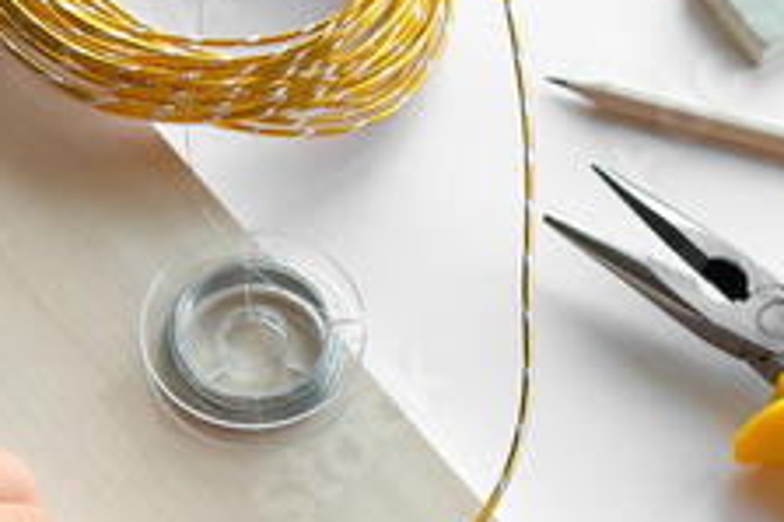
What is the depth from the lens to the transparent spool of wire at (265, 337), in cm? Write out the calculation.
Edge pixels: (138, 337), (365, 337)
Real span across the view: about 5.0 cm
Span in the image = 365 - 138 = 227 px
Focal length: about 2790 px
Distance = focal length * real span / span in the image = 2790 * 5.0 / 227 = 61.5 cm
